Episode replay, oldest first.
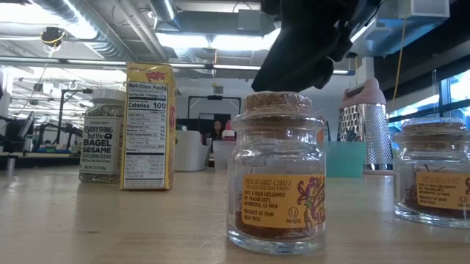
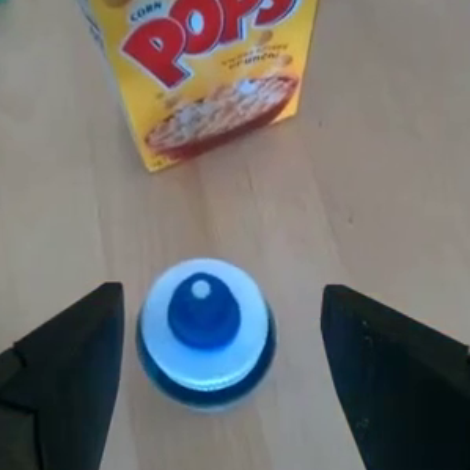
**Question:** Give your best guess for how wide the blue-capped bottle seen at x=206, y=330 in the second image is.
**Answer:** 3.2 centimeters.

